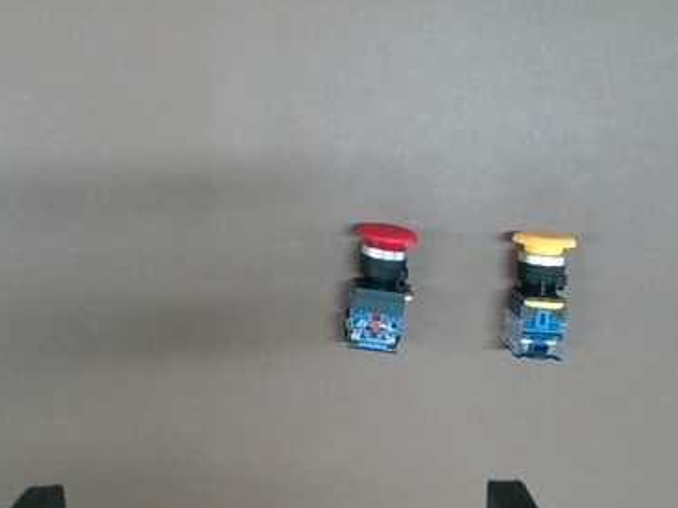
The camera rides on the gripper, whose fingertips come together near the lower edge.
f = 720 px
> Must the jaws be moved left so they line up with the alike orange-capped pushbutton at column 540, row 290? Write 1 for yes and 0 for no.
0
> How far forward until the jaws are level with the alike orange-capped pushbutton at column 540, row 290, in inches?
Around 11.1 in forward.
